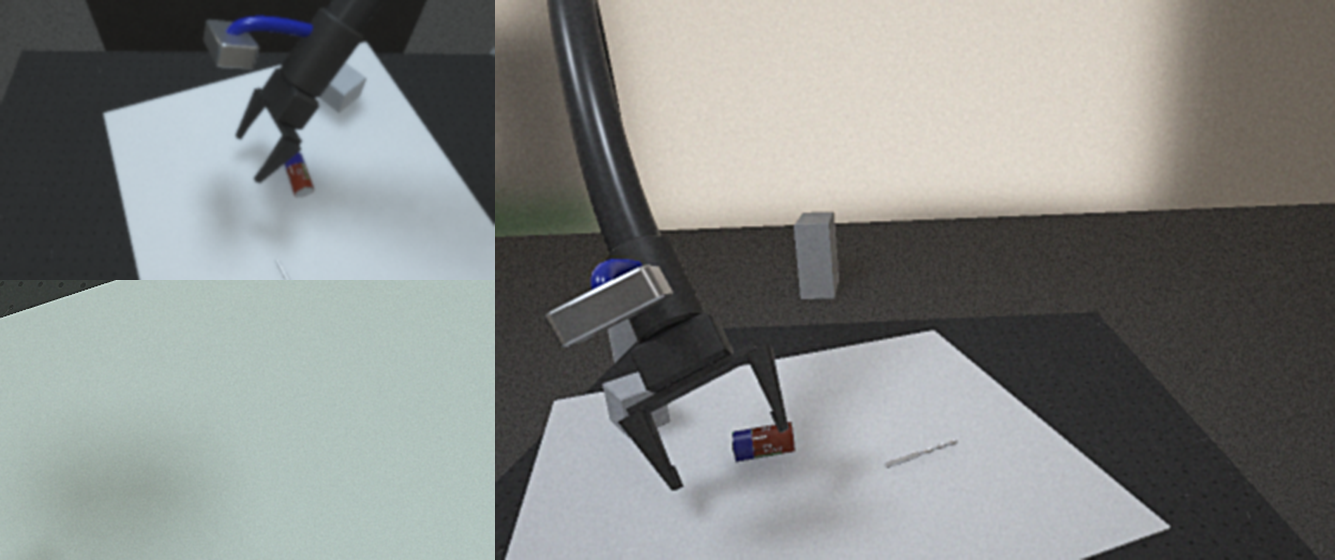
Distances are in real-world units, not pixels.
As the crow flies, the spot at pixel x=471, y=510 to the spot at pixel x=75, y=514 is 150 mm.
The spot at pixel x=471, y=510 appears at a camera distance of 142 mm.
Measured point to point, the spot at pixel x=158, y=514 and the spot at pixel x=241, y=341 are 82 mm apart.
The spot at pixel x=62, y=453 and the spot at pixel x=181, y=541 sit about 75 mm from each other.
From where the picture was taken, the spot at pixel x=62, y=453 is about 188 mm away.
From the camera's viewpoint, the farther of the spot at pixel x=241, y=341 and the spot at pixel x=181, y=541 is the spot at pixel x=241, y=341.
